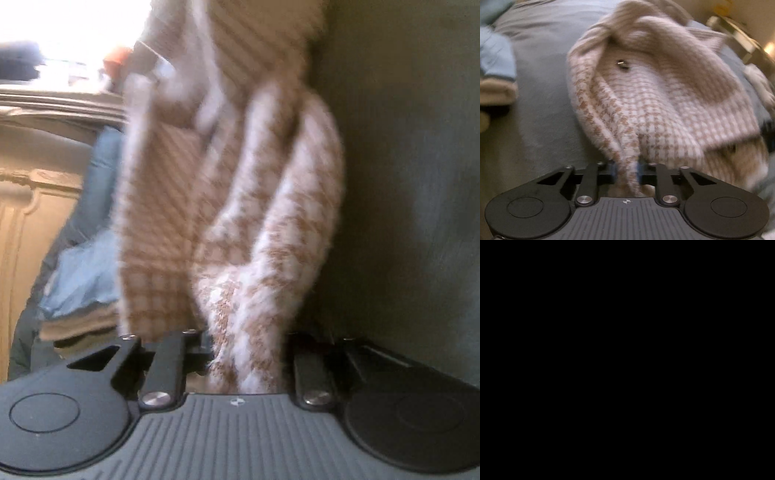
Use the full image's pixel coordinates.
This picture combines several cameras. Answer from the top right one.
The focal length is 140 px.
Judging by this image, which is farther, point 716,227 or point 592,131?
point 592,131

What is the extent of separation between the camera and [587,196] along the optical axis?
0.065 metres

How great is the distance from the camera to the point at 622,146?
140 mm

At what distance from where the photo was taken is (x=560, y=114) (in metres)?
0.185

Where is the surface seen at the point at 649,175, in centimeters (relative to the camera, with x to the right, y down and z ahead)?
(1.6, 4.0, 9.9)

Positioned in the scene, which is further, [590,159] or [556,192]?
[590,159]

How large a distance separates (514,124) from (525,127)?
2.3 cm

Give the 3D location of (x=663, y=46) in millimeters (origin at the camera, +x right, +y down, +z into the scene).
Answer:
(72, -149, 256)

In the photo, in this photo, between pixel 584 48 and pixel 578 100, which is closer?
pixel 578 100

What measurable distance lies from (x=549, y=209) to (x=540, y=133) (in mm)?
143

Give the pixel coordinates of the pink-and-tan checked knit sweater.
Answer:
(661, 97)

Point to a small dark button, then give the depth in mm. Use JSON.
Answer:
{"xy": [622, 64], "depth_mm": 243}

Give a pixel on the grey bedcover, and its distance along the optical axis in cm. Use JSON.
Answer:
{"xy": [545, 77], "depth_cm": 21.3}

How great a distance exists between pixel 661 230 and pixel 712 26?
53.87 inches

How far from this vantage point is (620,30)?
256mm

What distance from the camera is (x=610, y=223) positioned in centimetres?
4.8

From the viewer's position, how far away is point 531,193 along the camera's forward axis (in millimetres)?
57

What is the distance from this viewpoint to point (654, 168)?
0.103 metres

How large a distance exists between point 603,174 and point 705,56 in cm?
23.6

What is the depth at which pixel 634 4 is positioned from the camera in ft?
0.841
